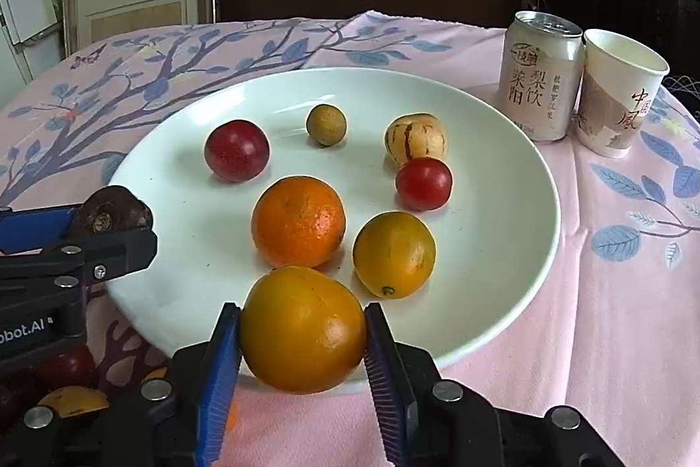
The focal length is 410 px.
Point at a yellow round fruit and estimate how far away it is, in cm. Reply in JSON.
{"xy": [393, 252], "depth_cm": 16.4}
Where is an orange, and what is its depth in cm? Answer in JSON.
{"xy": [299, 217], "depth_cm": 18.0}
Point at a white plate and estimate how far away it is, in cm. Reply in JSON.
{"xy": [496, 231], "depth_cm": 19.7}
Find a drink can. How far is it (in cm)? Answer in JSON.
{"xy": [543, 60], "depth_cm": 22.7}
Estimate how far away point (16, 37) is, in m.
1.04
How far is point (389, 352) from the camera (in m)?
0.09
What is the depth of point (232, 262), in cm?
21.1
